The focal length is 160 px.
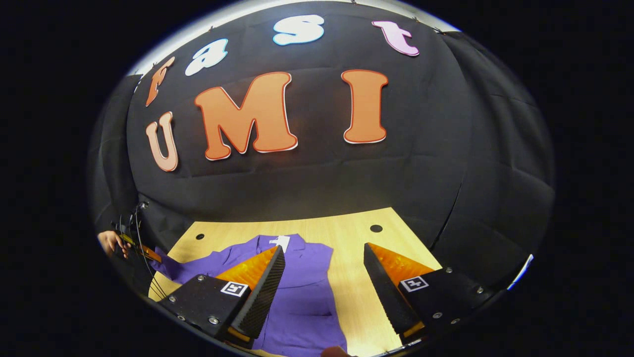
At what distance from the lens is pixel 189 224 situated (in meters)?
0.687

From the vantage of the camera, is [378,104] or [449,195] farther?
[449,195]

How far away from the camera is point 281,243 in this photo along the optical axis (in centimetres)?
56.2

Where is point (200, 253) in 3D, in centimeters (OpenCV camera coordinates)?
(-49.5, 33.5, 47.0)

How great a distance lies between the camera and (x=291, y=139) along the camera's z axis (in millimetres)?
480

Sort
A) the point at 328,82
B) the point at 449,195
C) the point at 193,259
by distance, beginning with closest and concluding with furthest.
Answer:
the point at 328,82, the point at 193,259, the point at 449,195

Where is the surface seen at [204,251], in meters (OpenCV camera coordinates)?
(-0.483, 0.326, 0.490)

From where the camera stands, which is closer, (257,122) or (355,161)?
(257,122)

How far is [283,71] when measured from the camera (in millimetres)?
353

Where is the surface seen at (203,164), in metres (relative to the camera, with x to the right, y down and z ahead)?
(-0.445, -0.084, 0.498)

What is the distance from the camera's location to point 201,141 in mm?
444

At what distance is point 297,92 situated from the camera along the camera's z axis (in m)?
0.397

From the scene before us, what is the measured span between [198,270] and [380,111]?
2.963ft

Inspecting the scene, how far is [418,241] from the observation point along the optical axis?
0.483 m

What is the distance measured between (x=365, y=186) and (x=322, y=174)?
0.631ft

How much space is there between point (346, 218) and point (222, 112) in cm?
69.4

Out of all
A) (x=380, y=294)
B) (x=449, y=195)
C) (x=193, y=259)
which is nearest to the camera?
(x=380, y=294)

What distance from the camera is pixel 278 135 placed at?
0.467 meters

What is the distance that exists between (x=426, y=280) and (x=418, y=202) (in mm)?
749

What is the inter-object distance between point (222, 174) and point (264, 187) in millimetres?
182

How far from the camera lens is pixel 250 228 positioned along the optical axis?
0.670m

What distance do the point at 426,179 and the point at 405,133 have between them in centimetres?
26.9

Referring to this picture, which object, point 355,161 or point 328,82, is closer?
point 328,82
